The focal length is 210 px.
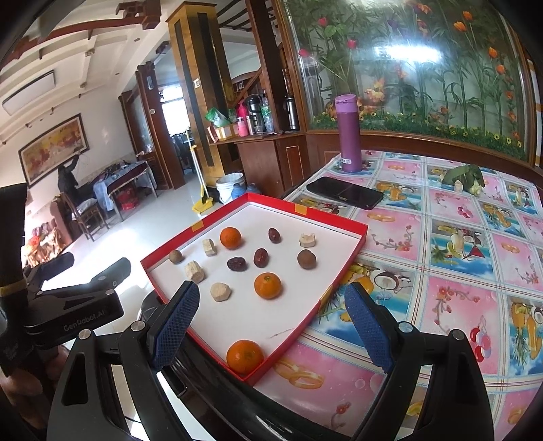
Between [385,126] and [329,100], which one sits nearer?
[385,126]

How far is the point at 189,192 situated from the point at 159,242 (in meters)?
1.376

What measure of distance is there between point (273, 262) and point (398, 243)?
0.197 metres

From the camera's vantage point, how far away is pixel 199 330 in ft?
0.703

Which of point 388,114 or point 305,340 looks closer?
point 305,340

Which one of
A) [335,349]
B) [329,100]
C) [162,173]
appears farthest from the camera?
[162,173]

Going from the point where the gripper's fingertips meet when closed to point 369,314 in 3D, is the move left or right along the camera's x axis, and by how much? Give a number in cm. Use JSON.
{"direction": "right", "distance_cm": 4.5}

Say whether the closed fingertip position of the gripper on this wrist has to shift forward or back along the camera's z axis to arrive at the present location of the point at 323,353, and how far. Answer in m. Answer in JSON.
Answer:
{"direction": "forward", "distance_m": 0.044}

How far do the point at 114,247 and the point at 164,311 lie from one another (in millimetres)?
2849

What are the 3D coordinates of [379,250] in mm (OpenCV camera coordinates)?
(164, 35, 280)

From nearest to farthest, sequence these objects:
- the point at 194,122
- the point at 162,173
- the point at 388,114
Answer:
1. the point at 388,114
2. the point at 194,122
3. the point at 162,173

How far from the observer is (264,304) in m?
0.235

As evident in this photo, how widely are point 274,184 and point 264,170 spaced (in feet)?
0.488

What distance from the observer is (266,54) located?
125.8 centimetres

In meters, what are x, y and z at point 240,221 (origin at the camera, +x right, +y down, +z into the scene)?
(-0.056, -0.009, 0.397)

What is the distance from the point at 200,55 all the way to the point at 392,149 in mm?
2025

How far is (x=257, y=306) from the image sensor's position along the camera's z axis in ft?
0.764

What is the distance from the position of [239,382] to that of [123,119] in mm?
5559

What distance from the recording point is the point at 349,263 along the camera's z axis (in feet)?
0.827

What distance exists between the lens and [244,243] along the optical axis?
0.336 m

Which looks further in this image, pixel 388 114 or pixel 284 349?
pixel 388 114

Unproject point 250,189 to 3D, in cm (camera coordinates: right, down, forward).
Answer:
(-16.0, -30.7, 170.9)

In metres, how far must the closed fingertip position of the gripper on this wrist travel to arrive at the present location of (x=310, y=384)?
0.115

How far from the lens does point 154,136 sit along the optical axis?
303.8cm

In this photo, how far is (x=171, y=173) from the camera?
3.437 meters

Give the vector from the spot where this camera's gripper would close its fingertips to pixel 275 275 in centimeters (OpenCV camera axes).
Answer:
(0.5, 2.1, 11.1)

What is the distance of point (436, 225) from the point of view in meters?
0.287
